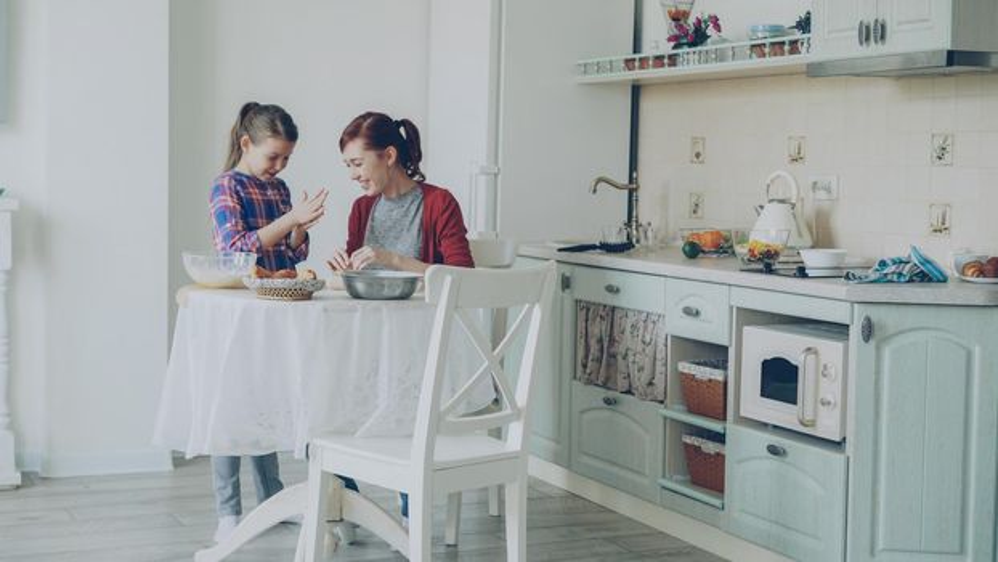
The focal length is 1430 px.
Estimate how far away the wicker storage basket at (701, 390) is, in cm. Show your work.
Opposite edges: (705, 360), (705, 417)
Real size ≈ 16.9 cm
Size in the image = 417 - 360 = 57 px
Depth = focal length · real size / size in the image = 1430 · 16.9 / 57 = 424.0 cm
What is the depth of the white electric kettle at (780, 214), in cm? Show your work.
Opposite edges: (785, 171), (785, 247)
Real size ≈ 24.0 cm
Size in the image = 247 - 171 = 76 px
Depth = focal length · real size / size in the image = 1430 · 24.0 / 76 = 451.6 cm
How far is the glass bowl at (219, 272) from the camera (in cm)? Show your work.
Opposite edges: (184, 268), (256, 269)
Real size ≈ 19.7 cm
Size in the image = √((256 - 184)² + (269 - 268)²) = 72 px
Depth = focal length · real size / size in the image = 1430 · 19.7 / 72 = 391.3 cm
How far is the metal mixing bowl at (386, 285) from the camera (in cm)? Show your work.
Opposite edges: (341, 278), (422, 278)
Real size ≈ 21.2 cm
Size in the image = 422 - 341 = 81 px
Depth = focal length · real size / size in the image = 1430 · 21.2 / 81 = 374.3 cm
